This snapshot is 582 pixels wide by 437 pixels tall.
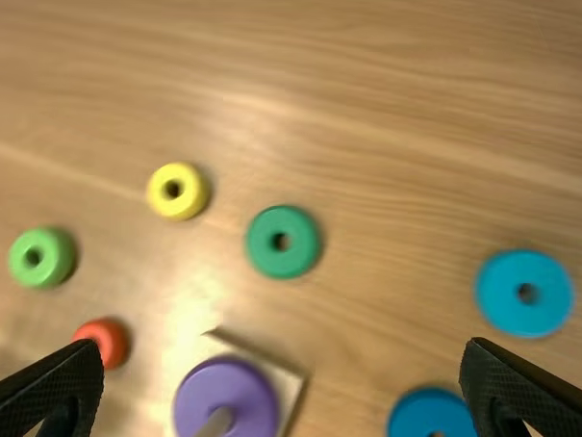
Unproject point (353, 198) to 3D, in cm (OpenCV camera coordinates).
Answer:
(5.0, -1.6, 30.4)

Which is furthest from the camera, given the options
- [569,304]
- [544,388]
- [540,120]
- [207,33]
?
[207,33]

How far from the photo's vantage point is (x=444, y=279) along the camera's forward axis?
11.31 inches

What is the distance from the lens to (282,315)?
0.299 metres

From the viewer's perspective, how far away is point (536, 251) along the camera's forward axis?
26.4 cm

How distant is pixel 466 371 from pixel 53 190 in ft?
1.208

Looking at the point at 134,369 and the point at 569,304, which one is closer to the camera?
the point at 569,304

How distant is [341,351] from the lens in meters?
0.290

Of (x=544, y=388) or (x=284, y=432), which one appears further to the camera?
(x=284, y=432)

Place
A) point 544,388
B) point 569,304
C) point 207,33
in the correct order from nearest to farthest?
point 544,388
point 569,304
point 207,33

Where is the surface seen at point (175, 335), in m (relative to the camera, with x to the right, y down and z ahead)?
(-0.097, 0.098, 0.307)

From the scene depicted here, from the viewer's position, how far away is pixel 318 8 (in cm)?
32.9

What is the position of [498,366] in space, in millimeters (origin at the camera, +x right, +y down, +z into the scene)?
(44, 31, 79)

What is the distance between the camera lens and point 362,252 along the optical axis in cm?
29.8

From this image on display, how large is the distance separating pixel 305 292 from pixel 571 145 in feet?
0.762

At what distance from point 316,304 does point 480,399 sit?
8.42 inches

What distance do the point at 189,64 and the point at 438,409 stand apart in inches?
13.57

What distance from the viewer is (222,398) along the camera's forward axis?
0.257 meters

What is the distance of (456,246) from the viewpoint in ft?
0.950

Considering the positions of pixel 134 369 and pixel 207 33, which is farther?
pixel 207 33

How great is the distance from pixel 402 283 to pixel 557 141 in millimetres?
160

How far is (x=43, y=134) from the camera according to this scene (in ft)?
1.143

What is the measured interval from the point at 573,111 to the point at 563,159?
39mm
